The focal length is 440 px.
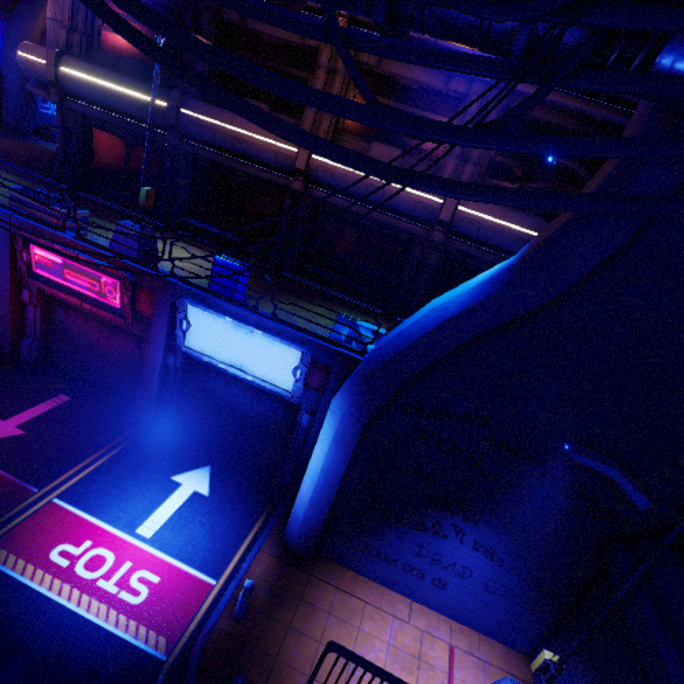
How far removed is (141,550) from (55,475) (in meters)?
3.15

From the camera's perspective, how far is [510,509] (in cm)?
903

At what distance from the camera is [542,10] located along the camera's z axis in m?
3.94

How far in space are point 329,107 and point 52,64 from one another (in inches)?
677

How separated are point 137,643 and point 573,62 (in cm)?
1081

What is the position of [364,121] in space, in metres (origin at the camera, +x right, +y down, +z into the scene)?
(0.22, -2.20, 4.49)

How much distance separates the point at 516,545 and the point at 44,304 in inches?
588

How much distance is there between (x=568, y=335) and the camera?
778 centimetres

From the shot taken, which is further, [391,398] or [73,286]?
[73,286]

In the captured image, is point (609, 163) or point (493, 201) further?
point (609, 163)

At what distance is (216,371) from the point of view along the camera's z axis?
13.0 metres

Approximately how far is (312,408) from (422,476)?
376 centimetres

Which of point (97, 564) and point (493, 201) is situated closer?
point (493, 201)

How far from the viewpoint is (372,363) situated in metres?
8.73

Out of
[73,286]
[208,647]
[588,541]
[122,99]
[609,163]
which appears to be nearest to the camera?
[609,163]

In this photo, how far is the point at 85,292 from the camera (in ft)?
39.8

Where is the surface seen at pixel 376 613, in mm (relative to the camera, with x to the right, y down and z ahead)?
(798, 6244, 9792)

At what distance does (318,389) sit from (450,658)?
680cm

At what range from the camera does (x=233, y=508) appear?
1149 centimetres

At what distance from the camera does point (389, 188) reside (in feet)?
47.0

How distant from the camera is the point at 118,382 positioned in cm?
1411

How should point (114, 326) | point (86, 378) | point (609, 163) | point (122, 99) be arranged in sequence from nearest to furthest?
point (609, 163)
point (114, 326)
point (86, 378)
point (122, 99)

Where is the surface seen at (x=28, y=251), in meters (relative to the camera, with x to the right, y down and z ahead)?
(-8.72, -2.49, 12.12)
